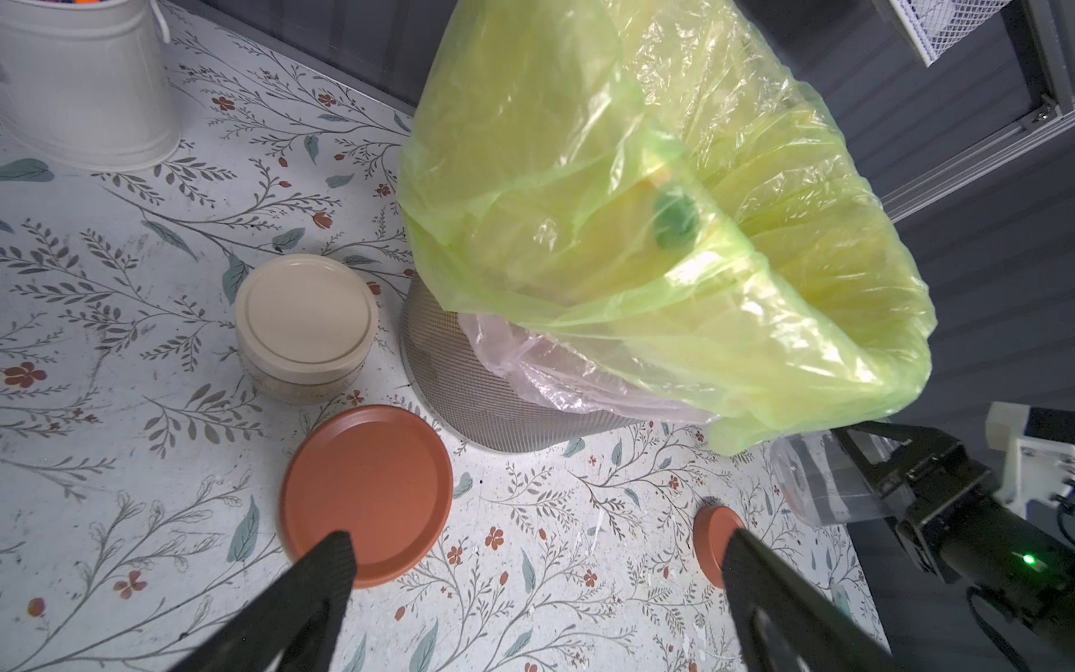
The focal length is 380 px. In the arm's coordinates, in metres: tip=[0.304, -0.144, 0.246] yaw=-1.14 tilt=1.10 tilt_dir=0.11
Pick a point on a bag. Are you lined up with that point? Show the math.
Bag: at (640, 204)
Spot straight below the gripper: (409, 561)
Offset right in the picture: about 0.007 m
Offset up in the picture: about 0.078 m
Picture right, in the arm's axes = (cos(yaw), sin(yaw)) = (cos(-1.14), sin(-1.14)) = (0.418, -0.909)
Picture up, in the arm's axes = (-sin(yaw), cos(yaw)) = (0.909, 0.418)
Move = offset right * picture right + offset up * picture up = 0.007 * (0.418, -0.909) + 0.078 * (0.909, 0.418) = (0.074, 0.026) m
New position = tip + move = (0.304, -0.144) + (0.074, 0.026) = (0.378, -0.118) m
Distance to move = sqrt(0.074^2 + 0.026^2) = 0.078 m
Lined up (within 0.02 m)? 0.078 >= 0.02, so no
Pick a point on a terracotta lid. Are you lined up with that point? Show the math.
Terracotta lid: at (367, 481)
Spot straight below the gripper: (409, 561)
Offset right in the picture: about -0.026 m
Offset up in the picture: about 0.032 m
Picture right, in the arm's axes = (cos(yaw), sin(yaw)) = (cos(-1.14), sin(-1.14)) = (0.418, -0.909)
Picture up, in the arm's axes = (-sin(yaw), cos(yaw)) = (0.909, 0.418)
Move = offset right * picture right + offset up * picture up = -0.026 * (0.418, -0.909) + 0.032 * (0.909, 0.418) = (0.018, 0.037) m
New position = tip + move = (0.304, -0.144) + (0.018, 0.037) = (0.322, -0.107) m
Distance to move = sqrt(0.018^2 + 0.037^2) = 0.041 m
Lined up (within 0.02 m)? 0.041 >= 0.02, so no
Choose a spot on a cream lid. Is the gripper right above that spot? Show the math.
Cream lid: at (304, 302)
Spot straight below the gripper: (409, 561)
Offset right in the picture: about -0.080 m
Offset up in the picture: about 0.133 m
Picture right, in the arm's axes = (cos(yaw), sin(yaw)) = (cos(-1.14), sin(-1.14)) = (0.418, -0.909)
Picture up, in the arm's axes = (-sin(yaw), cos(yaw)) = (0.909, 0.418)
Move = offset right * picture right + offset up * picture up = -0.080 * (0.418, -0.909) + 0.133 * (0.909, 0.418) = (0.087, 0.128) m
New position = tip + move = (0.304, -0.144) + (0.087, 0.128) = (0.391, -0.016) m
Distance to move = sqrt(0.087^2 + 0.128^2) = 0.155 m
Lined up (within 0.02 m)? 0.155 >= 0.02, so no
